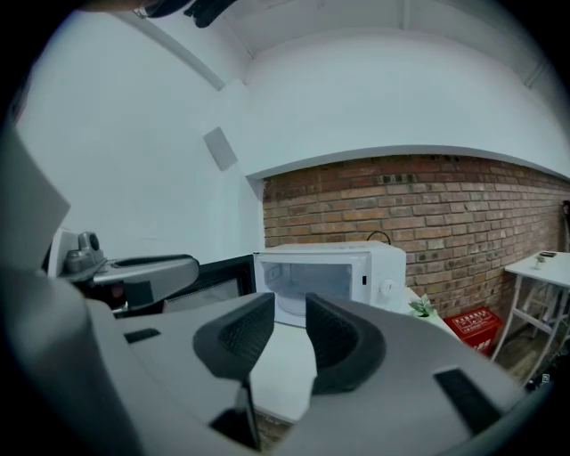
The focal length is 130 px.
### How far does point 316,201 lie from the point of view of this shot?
28.5 in.

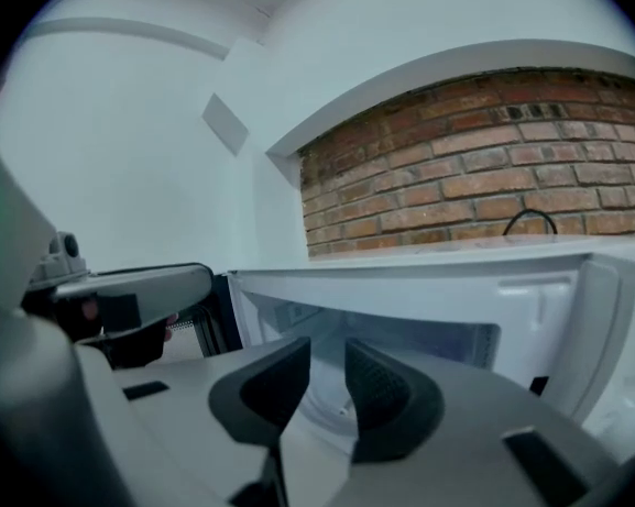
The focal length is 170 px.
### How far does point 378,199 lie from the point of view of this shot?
17.5 in.

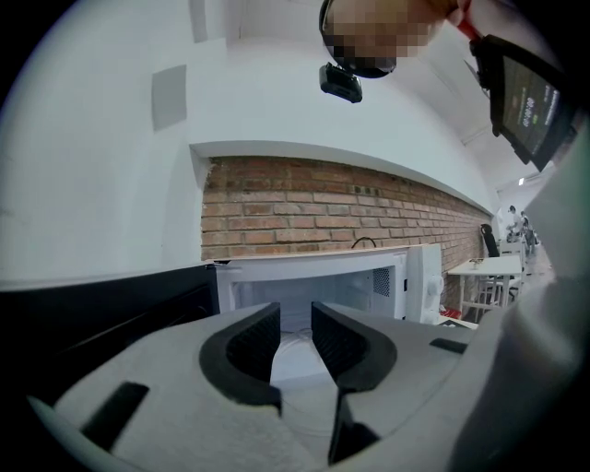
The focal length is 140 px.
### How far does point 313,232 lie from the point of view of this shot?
23.1 in.

